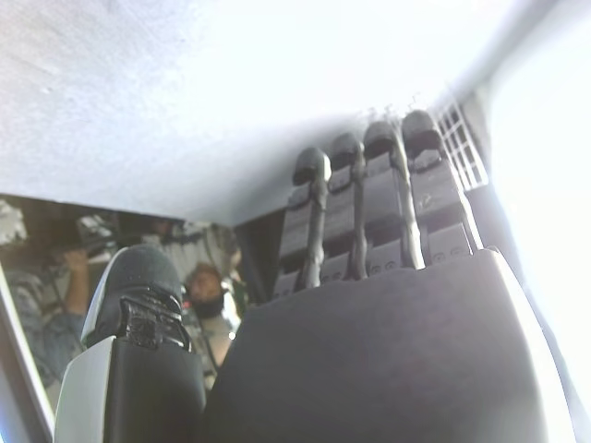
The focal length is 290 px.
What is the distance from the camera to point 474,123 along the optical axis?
0.539 m
